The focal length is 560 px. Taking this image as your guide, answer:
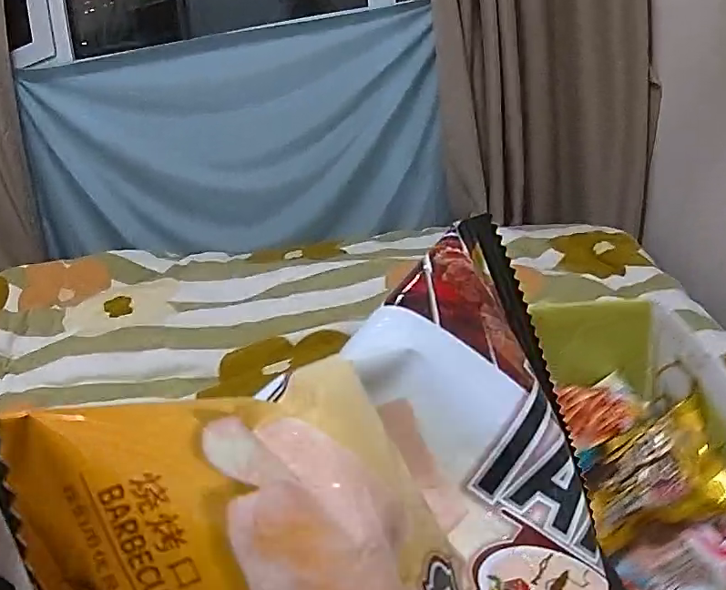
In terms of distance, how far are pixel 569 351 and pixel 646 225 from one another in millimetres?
1168

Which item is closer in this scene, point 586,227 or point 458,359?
point 458,359

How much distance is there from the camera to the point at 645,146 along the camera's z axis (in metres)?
1.32

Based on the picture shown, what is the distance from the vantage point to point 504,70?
4.231ft

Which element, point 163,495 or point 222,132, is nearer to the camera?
point 163,495

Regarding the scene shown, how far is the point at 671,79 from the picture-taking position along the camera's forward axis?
116.0 cm

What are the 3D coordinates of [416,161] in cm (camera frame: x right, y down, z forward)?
(14.9, -38.8, 157.8)

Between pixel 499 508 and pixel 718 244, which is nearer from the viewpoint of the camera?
pixel 499 508

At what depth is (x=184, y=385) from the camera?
3.049 feet

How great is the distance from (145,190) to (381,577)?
65.93 inches

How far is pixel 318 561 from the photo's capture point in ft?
0.20

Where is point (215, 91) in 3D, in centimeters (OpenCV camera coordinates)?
(-41.2, -58.2, 146.0)

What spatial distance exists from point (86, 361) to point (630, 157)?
1404 mm

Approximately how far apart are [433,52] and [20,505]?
5.121ft

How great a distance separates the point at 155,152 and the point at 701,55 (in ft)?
4.71

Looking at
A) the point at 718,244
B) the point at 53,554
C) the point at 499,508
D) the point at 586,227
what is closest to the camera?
the point at 53,554

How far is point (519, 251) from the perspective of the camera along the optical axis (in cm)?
124.8

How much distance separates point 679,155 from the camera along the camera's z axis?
118.8 cm

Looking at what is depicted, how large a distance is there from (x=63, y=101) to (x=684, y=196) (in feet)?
5.56

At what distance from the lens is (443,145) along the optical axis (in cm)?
142.7

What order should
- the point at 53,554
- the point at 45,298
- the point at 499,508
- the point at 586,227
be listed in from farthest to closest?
the point at 586,227 → the point at 45,298 → the point at 499,508 → the point at 53,554

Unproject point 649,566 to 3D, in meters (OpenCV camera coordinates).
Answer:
(0.173, 0.158, 0.273)

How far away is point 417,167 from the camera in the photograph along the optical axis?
158.5 cm
